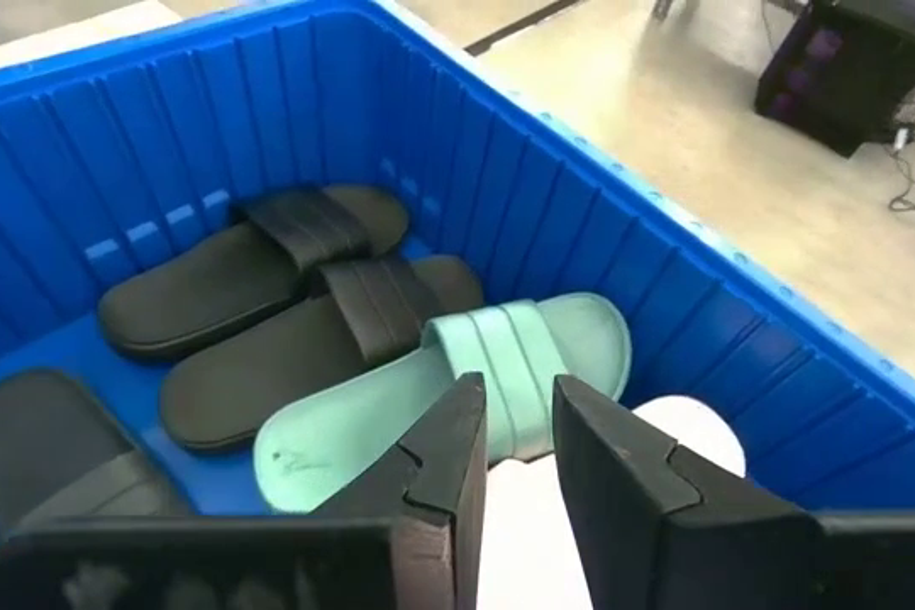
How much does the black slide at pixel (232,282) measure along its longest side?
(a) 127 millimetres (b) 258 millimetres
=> b
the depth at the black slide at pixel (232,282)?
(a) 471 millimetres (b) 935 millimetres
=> a
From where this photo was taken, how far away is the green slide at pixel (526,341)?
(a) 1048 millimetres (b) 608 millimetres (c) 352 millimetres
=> c
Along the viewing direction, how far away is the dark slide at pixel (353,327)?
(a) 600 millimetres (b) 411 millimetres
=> b
